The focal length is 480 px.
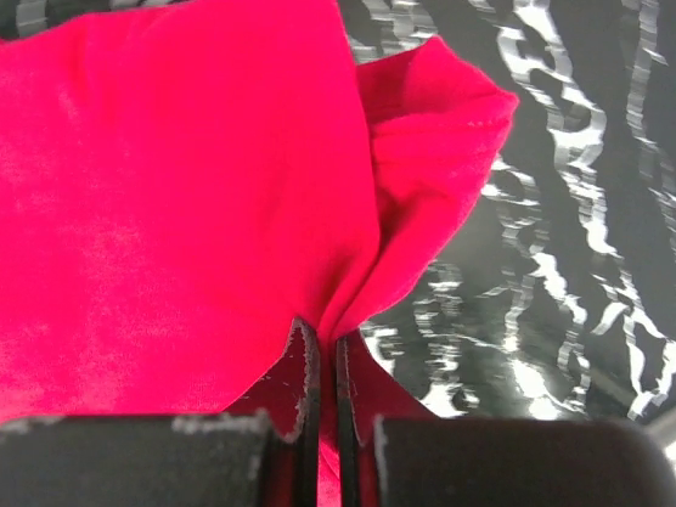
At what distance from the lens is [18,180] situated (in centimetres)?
15.6

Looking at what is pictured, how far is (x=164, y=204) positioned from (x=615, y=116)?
0.22m

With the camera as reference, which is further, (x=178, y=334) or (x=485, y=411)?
(x=485, y=411)

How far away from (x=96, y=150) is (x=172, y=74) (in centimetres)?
3.5

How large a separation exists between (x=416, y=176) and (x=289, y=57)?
5.2 centimetres

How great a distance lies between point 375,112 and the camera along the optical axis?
0.506 ft

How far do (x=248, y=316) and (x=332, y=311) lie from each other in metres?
0.04

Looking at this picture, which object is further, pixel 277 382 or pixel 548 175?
pixel 548 175

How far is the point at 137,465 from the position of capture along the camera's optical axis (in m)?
0.03

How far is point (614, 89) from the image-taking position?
236mm

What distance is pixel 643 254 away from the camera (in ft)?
0.88

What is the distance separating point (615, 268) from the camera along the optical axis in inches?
10.44

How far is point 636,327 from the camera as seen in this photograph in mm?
281

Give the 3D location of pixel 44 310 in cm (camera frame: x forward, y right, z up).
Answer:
(16.5, -10.3, -2.0)

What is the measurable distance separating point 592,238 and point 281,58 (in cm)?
19.6

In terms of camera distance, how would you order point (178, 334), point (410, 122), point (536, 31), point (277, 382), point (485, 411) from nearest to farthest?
point (277, 382)
point (410, 122)
point (178, 334)
point (536, 31)
point (485, 411)

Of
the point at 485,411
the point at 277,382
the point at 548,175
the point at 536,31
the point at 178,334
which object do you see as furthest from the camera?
the point at 485,411

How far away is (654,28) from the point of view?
9.18 inches

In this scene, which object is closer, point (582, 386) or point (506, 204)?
point (506, 204)

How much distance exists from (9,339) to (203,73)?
0.378 feet

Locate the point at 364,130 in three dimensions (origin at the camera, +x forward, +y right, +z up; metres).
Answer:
(0.143, 0.008, 0.036)

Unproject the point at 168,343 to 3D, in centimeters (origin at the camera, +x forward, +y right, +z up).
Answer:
(16.6, -6.0, -3.2)

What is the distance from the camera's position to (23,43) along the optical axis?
5.90 inches
